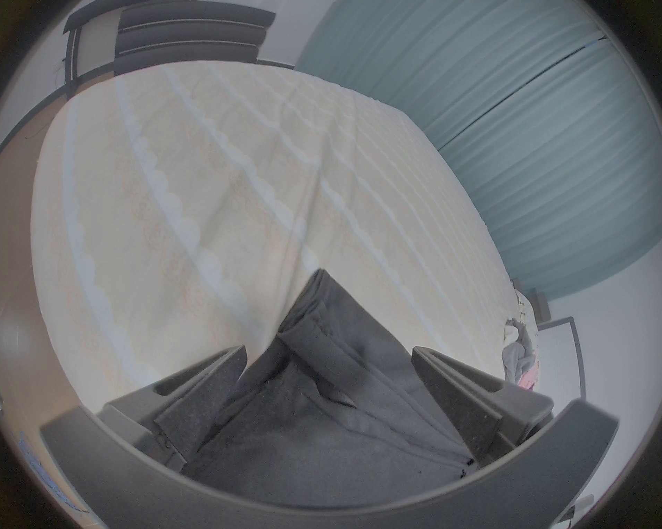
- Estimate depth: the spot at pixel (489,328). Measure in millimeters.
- Around 371 millimeters.
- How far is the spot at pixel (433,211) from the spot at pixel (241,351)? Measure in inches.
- Straight line: 17.1 inches.
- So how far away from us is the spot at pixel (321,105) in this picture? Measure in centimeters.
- It's about 29.1 centimeters away.
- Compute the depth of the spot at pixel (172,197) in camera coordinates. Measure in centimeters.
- Roughly 10.3 centimeters from the viewpoint.
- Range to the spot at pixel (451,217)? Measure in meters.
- 0.452 meters, roughly.
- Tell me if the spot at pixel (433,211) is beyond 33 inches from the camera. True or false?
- false
